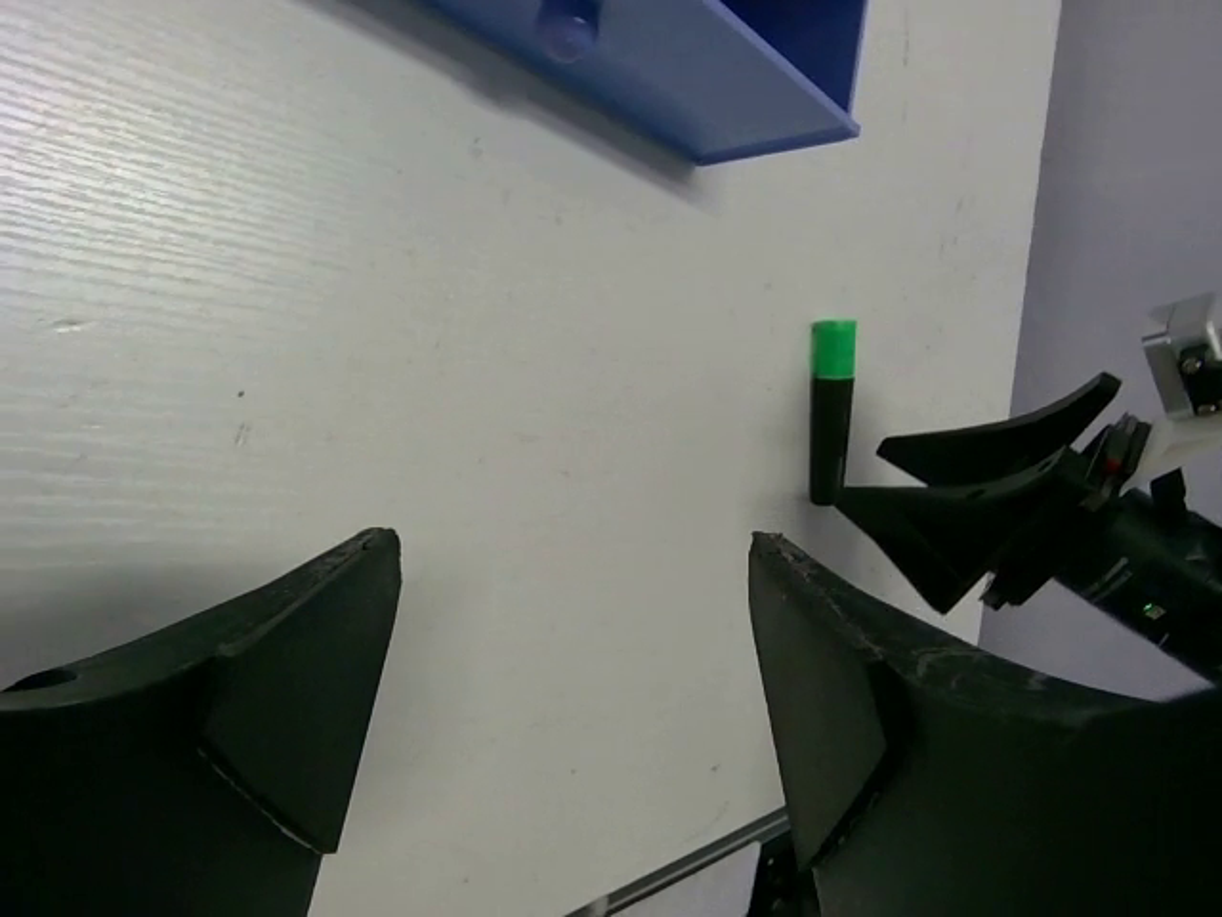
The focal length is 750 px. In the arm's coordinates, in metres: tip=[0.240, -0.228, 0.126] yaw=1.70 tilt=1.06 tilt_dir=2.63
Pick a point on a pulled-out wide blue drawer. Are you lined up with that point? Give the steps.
Pulled-out wide blue drawer: at (736, 77)
Spot straight below the gripper: (309, 491)
Offset right in the image: about 0.121 m
Offset up in the image: about 0.135 m
Image right, in the arm's axes = (cos(yaw), sin(yaw)) = (cos(1.70), sin(1.70)) = (-0.129, 0.992)
Image up, in the arm's axes = (-sin(yaw), cos(yaw)) = (-0.992, -0.129)
Move = offset right * image right + offset up * image up = 0.121 * (-0.129, 0.992) + 0.135 * (-0.992, -0.129) = (-0.150, 0.103) m
Target = tip + move = (0.240, -0.228) + (-0.150, 0.103) = (0.090, -0.125) m
Distance to move = sqrt((-0.150)^2 + 0.103^2) = 0.182 m
Lined up (within 0.02 m)? 0.182 >= 0.02, so no
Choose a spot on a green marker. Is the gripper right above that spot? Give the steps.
Green marker: at (833, 339)
Spot straight below the gripper: (309, 491)
Offset right in the image: about 0.288 m
Offset up in the image: about 0.057 m
Image right, in the arm's axes = (cos(yaw), sin(yaw)) = (cos(1.70), sin(1.70)) = (-0.129, 0.992)
Image up, in the arm's axes = (-sin(yaw), cos(yaw)) = (-0.992, -0.129)
Move = offset right * image right + offset up * image up = 0.288 * (-0.129, 0.992) + 0.057 * (-0.992, -0.129) = (-0.094, 0.278) m
Target = tip + move = (0.240, -0.228) + (-0.094, 0.278) = (0.146, 0.050) m
Distance to move = sqrt((-0.094)^2 + 0.278^2) = 0.293 m
Lined up (within 0.02 m)? 0.293 >= 0.02, so no
